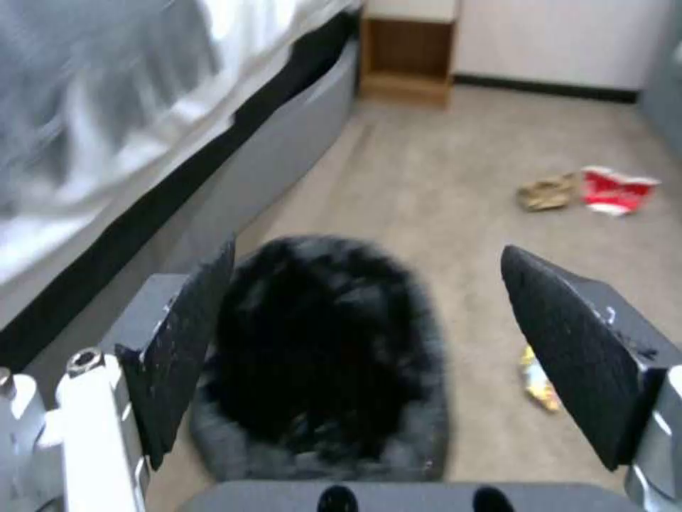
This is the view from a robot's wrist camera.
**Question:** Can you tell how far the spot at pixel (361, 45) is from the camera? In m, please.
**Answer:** About 1.54 meters.

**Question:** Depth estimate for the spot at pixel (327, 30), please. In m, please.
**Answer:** About 1.26 meters.

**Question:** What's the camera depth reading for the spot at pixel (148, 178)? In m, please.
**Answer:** About 0.52 meters.

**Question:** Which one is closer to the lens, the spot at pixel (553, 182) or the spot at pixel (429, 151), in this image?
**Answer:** The spot at pixel (553, 182).

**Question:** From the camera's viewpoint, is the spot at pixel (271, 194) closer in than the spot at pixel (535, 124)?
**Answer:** Yes.

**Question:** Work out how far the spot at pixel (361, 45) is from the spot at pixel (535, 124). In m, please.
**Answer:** About 0.78 meters.

